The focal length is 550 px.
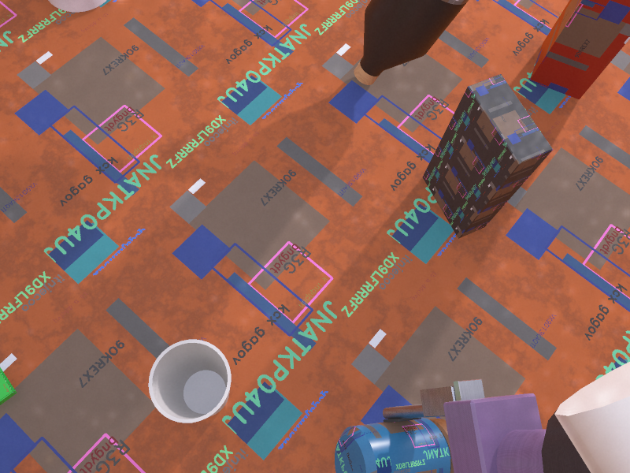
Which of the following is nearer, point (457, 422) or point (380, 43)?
point (457, 422)

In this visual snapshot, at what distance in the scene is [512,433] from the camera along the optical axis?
1.130ft

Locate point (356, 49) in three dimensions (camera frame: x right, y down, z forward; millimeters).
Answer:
(55, -249, 735)

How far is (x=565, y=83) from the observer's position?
0.709 m

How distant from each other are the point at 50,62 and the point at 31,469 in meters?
0.481

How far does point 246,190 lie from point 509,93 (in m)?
0.307

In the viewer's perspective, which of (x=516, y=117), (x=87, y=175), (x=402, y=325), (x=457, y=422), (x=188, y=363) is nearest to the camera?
(x=457, y=422)

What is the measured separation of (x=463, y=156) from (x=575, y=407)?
1.114 feet

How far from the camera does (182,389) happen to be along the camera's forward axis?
21.89 inches

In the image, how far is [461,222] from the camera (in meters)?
0.618

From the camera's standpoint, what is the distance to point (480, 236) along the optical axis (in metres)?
0.644

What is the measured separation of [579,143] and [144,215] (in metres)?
0.543

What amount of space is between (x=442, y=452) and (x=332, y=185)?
329 mm

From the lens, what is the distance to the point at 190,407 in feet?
1.820

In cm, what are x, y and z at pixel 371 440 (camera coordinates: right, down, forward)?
(4.3, 15.6, 42.4)

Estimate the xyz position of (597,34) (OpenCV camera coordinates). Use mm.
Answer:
(322, -230, 629)

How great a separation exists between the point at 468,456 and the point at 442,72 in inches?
20.67

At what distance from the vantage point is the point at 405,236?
2.098 feet

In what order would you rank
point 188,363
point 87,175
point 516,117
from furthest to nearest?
point 87,175
point 188,363
point 516,117

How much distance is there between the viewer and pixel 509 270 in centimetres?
63.1

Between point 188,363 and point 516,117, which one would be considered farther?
point 188,363

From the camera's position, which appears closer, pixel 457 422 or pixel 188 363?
pixel 457 422

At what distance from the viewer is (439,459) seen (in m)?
0.438
